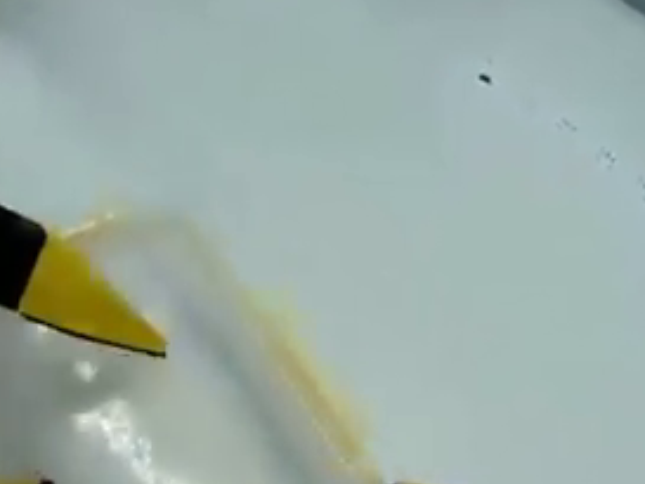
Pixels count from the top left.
Distance of the point at column 334, row 267 from the lens (inches)? Just the number.

10.3

What's the camera's distance to the point at column 598, row 62 (inches)? Just the number.

19.4

How far from the camera would you say the point at column 504, row 12 is (inches)? Just the number.

20.7

